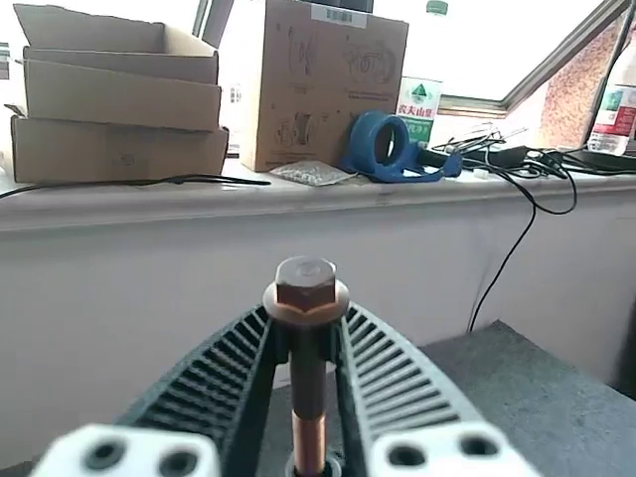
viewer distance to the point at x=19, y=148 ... 0.306 m
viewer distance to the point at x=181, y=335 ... 0.454 m
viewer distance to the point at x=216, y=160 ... 0.398 m
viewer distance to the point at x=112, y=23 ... 0.466 m
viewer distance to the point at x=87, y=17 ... 0.453 m
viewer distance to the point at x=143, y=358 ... 0.442 m
